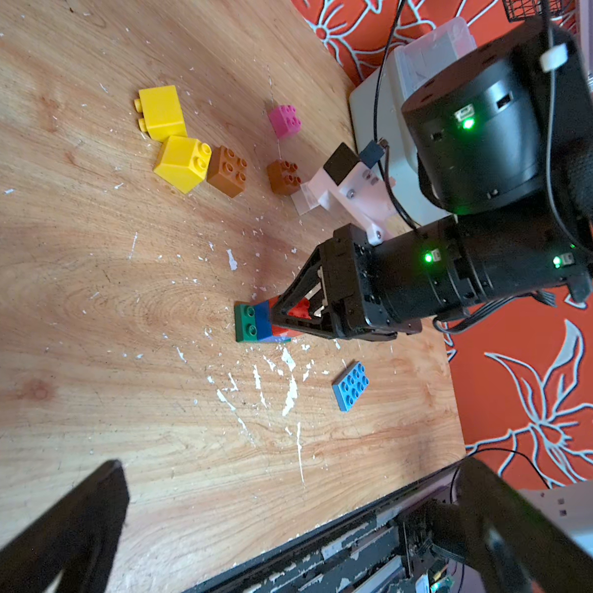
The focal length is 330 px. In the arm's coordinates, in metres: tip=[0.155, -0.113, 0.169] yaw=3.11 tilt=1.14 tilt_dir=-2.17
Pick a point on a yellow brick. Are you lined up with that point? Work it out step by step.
Yellow brick: at (183, 161)
Spot straight below the gripper: (79, 457)
Offset right in the image ≈ 0.022 m
Offset up in the image ≈ 0.201 m
Image right, in the arm's axes = (cos(yaw), sin(yaw)) = (cos(3.11), sin(3.11)) = (-1.000, 0.032)
Image up, in the arm's axes = (-sin(yaw), cos(yaw)) = (-0.032, -1.000)
Move = offset right × image right + offset up × image up = 0.022 × (-1.000, 0.032) + 0.201 × (-0.032, -1.000) = (-0.028, -0.200) m
Target = tip + move = (0.155, -0.113) + (-0.028, -0.200) = (0.127, -0.313) m
Distance to move = √((-0.028)² + (-0.200)²) = 0.202 m
Lined up (within 0.02 m)? 0.202 ≥ 0.02, so no
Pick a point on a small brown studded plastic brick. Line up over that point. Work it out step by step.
Small brown studded plastic brick: at (281, 169)
Spot straight below the gripper: (79, 457)
Offset right in the image ≈ 0.145 m
Offset up in the image ≈ 0.278 m
Image right, in the arm's axes = (cos(yaw), sin(yaw)) = (cos(3.11), sin(3.11)) = (-1.000, 0.032)
Image up, in the arm's axes = (-sin(yaw), cos(yaw)) = (-0.032, -1.000)
Move = offset right × image right + offset up × image up = 0.145 × (-1.000, 0.032) + 0.278 × (-0.032, -1.000) = (-0.154, -0.273) m
Target = tip + move = (0.155, -0.113) + (-0.154, -0.273) = (0.001, -0.386) m
Distance to move = √((-0.154)² + (-0.273)²) = 0.313 m
Lined up before the move (within 0.02 m)? 0.313 ≥ 0.02, so no
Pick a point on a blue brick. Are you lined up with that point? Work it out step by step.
Blue brick: at (351, 384)
Spot straight below the gripper: (79, 457)
Offset right in the image ≈ 0.281 m
Offset up in the image ≈ 0.066 m
Image right, in the arm's axes = (cos(yaw), sin(yaw)) = (cos(3.11), sin(3.11)) = (-1.000, 0.032)
Image up, in the arm's axes = (-sin(yaw), cos(yaw)) = (-0.032, -1.000)
Move = offset right × image right + offset up × image up = 0.281 × (-1.000, 0.032) + 0.066 × (-0.032, -1.000) = (-0.283, -0.057) m
Target = tip + move = (0.155, -0.113) + (-0.283, -0.057) = (-0.128, -0.170) m
Distance to move = √((-0.283)² + (-0.057)²) = 0.289 m
Lined up (within 0.02 m)? 0.289 ≥ 0.02, so no
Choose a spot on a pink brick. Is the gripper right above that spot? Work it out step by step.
Pink brick: at (285, 120)
Spot straight below the gripper: (79, 457)
Offset right in the image ≈ 0.149 m
Offset up in the image ≈ 0.353 m
Image right, in the arm's axes = (cos(yaw), sin(yaw)) = (cos(3.11), sin(3.11)) = (-1.000, 0.032)
Image up, in the arm's axes = (-sin(yaw), cos(yaw)) = (-0.032, -1.000)
Move = offset right × image right + offset up × image up = 0.149 × (-1.000, 0.032) + 0.353 × (-0.032, -1.000) = (-0.160, -0.348) m
Target = tip + move = (0.155, -0.113) + (-0.160, -0.348) = (-0.005, -0.461) m
Distance to move = √((-0.160)² + (-0.348)²) = 0.383 m
Lined up (within 0.02 m)? 0.383 ≥ 0.02, so no
